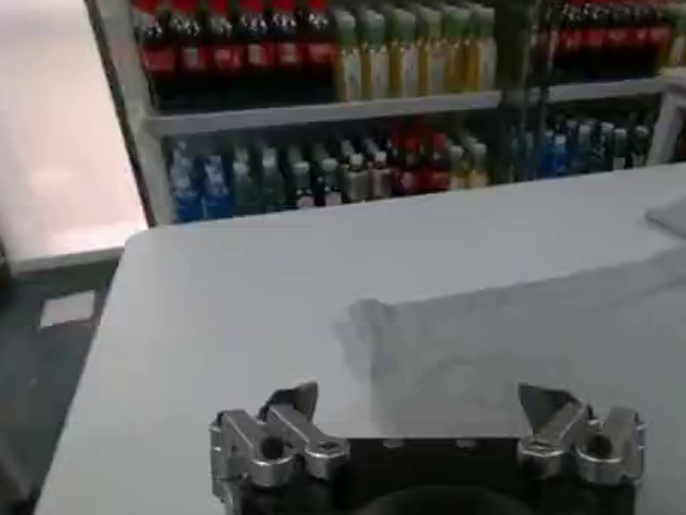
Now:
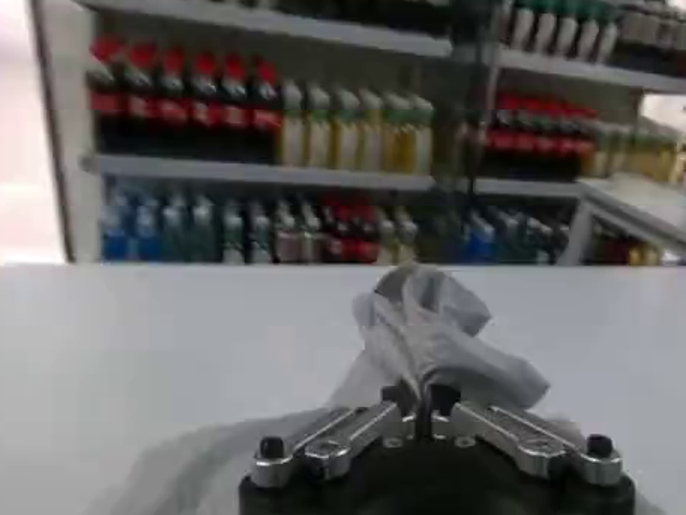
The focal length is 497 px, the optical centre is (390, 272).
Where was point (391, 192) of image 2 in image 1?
[450, 115]
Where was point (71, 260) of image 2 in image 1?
[151, 227]
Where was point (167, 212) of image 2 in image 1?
[235, 167]
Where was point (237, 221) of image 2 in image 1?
[305, 166]
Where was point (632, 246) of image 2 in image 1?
out of view
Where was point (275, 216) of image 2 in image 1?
[341, 157]
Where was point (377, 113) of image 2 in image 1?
[436, 29]
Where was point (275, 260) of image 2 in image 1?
[347, 201]
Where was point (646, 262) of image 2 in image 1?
out of view
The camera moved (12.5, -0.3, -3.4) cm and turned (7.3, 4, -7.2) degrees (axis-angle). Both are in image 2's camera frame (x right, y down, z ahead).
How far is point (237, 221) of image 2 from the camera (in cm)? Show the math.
Match in image 1: (305, 166)
Lens distortion: small
With the camera's turn undone = (305, 166) rotated by (-7.3, -4, 7.2) degrees = (281, 218)
Parallax in x = 281 - 237 = 44 px
Pixels from centre = 281 - 390 = -109 px
Depth = (focal length * move right - pixels from centre * move ahead) / parallax = (497 * 12.5 - (-109) * (-3.4)) / 44 = (6212.5 - 370.6) / 44 = 5841.9 / 44 = 132.8 cm
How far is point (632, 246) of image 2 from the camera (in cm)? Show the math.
Match in image 1: out of view, so can't triangulate
Depth ≈ 177.1 cm
